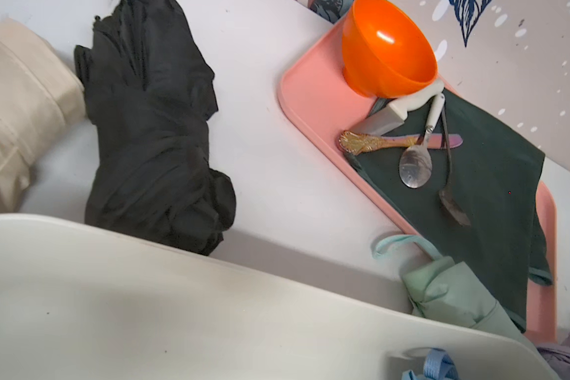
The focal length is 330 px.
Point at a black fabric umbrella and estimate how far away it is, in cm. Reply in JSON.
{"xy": [159, 196], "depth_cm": 17.0}
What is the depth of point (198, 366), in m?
0.200
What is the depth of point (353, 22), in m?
0.321
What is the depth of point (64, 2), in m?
0.261
